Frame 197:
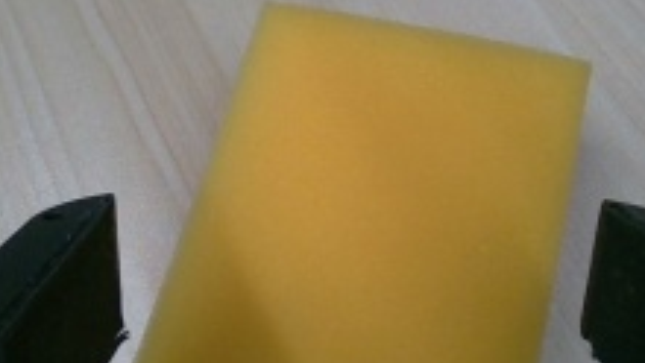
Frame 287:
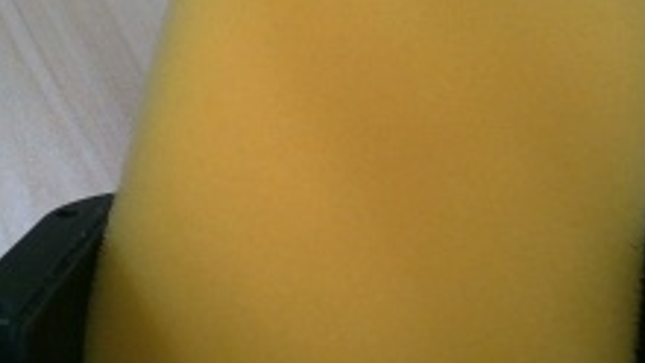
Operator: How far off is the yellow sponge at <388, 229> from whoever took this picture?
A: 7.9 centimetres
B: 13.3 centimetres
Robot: A
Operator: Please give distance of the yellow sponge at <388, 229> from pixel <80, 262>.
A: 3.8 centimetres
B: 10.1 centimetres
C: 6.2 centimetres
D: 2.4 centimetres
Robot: A
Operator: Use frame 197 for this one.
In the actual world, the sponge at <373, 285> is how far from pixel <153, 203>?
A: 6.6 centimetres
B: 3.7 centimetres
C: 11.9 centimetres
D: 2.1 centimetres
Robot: A
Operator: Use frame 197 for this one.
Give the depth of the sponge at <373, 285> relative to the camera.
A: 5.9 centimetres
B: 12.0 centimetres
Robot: B
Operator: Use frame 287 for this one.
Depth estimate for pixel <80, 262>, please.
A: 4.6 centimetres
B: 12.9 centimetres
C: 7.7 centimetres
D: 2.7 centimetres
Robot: C
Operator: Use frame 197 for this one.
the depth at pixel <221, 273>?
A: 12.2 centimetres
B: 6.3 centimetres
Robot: A
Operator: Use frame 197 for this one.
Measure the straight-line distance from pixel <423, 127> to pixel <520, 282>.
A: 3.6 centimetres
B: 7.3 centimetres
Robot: A
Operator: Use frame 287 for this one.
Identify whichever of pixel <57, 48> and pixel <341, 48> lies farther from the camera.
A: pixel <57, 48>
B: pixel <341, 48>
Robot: A
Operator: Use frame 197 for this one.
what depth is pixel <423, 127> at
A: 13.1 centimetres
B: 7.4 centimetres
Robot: A
